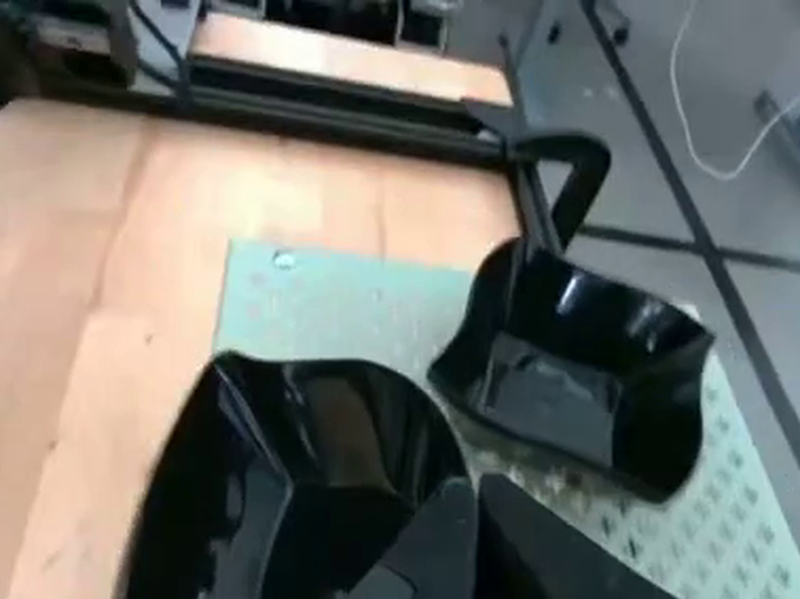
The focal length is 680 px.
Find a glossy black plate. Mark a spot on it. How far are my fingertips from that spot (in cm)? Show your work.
Where the fingertips would meet: at (468, 501), depth ≈ 10.9 cm
Glossy black plate: at (570, 362), depth ≈ 28.2 cm
Ahead = object depth - fingertip depth = 28.2 - 10.9 = 17.3 cm
Right of the fingertips ≈ 5.9 cm
Down from the fingertips ≈ -2.8 cm
Distance = √(ahead² + right² + down²) = √(17.3² + 5.9² + (-2.8)²) = 18.5 cm
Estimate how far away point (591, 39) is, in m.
2.982
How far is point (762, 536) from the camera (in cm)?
25.4
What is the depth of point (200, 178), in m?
0.524
